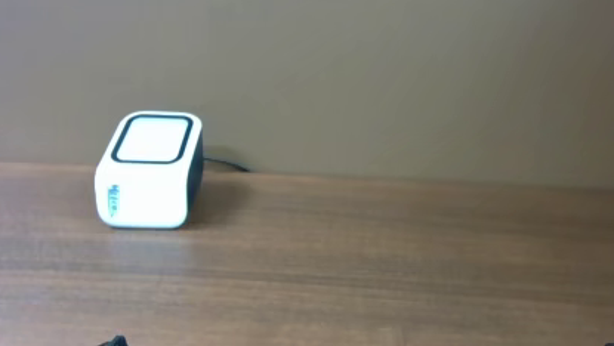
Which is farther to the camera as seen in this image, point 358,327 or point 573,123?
point 573,123

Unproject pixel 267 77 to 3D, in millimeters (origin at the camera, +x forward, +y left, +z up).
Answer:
(598, 46, 115)

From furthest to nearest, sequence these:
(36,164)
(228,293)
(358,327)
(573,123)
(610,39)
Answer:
(36,164)
(573,123)
(610,39)
(228,293)
(358,327)

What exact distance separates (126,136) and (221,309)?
0.236m

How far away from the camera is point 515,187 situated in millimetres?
611

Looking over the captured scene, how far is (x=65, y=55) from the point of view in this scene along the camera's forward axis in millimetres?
608

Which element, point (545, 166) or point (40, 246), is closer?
point (40, 246)

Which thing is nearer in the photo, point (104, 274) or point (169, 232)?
point (104, 274)

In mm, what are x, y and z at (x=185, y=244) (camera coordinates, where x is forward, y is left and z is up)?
(479, 116, -70)

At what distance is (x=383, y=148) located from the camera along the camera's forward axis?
621 mm

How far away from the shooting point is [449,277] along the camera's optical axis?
427mm

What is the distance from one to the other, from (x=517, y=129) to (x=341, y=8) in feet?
0.884

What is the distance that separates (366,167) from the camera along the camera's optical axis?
634 mm

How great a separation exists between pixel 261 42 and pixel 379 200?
0.234 m

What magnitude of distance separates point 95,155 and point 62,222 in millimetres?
158

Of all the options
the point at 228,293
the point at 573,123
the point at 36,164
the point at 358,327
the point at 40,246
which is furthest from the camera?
the point at 36,164

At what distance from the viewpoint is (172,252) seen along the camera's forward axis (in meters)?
0.468

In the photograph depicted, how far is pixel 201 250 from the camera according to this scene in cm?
47.0

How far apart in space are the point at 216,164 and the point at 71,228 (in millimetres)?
195

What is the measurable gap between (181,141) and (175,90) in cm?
11.4

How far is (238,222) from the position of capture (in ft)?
1.702

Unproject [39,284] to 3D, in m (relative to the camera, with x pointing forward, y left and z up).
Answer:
(0.421, 0.220, -0.093)

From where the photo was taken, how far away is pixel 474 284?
1.369 ft
